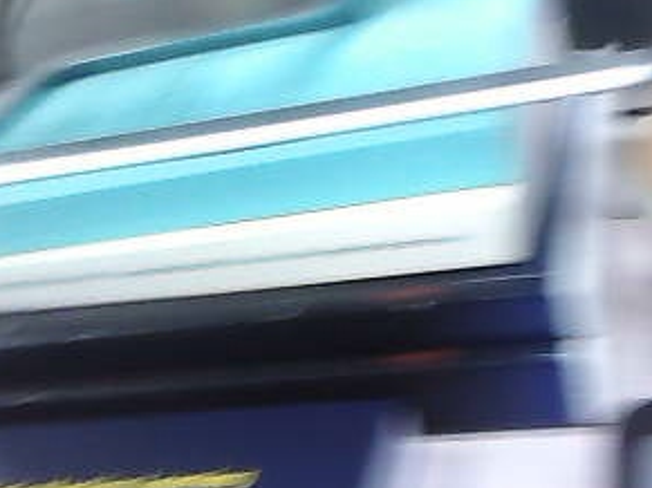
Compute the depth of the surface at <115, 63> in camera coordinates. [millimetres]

521 mm.

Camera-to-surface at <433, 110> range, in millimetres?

368 mm.

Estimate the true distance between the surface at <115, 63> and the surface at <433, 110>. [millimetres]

216 mm.

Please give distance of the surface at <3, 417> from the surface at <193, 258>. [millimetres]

99 mm.

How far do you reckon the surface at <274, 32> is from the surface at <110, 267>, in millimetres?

149 mm.

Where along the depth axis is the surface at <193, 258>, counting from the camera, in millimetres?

404 mm.

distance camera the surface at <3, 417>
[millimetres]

417 mm.

